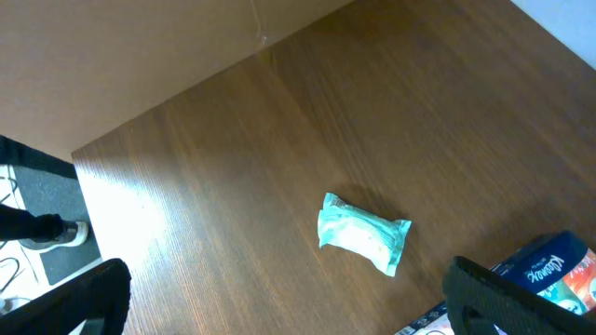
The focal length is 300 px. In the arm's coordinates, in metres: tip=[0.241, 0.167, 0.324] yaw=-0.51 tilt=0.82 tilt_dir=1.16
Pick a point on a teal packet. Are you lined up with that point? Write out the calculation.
Teal packet: at (355, 231)
Where the gripper would land, going straight down: (321, 280)
Offset right in the image ~ 0.046 m
Offset up in the image ~ 0.060 m
Image right, in the arm's axes = (cos(yaw), sin(yaw)) = (cos(-0.51), sin(-0.51)) = (0.873, -0.488)
Image up, in the arm's axes = (-sin(yaw), cos(yaw)) = (0.488, 0.873)
Move = offset right * image right + offset up * image up = 0.046 * (0.873, -0.488) + 0.060 * (0.488, 0.873) = (0.069, 0.030) m
New position = tip + move = (0.241, 0.167) + (0.069, 0.030) = (0.310, 0.197) m
Distance to move = sqrt(0.069**2 + 0.030**2) = 0.075 m
Lined up (within 0.02 m)? 0.075 >= 0.02, so no
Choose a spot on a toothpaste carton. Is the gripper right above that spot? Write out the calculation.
Toothpaste carton: at (551, 266)
Where the gripper would land, going straight down: (321, 280)
Offset right in the image ~ 0.257 m
Offset up in the image ~ 0.016 m
Image right, in the arm's axes = (cos(yaw), sin(yaw)) = (cos(-0.51), sin(-0.51)) = (0.873, -0.488)
Image up, in the arm's axes = (-sin(yaw), cos(yaw)) = (0.488, 0.873)
Move = offset right * image right + offset up * image up = 0.257 * (0.873, -0.488) + 0.016 * (0.488, 0.873) = (0.232, -0.111) m
New position = tip + move = (0.241, 0.167) + (0.232, -0.111) = (0.473, 0.056) m
Distance to move = sqrt(0.232**2 + (-0.111)**2) = 0.257 m
Lined up (within 0.02 m)? 0.257 >= 0.02, so no
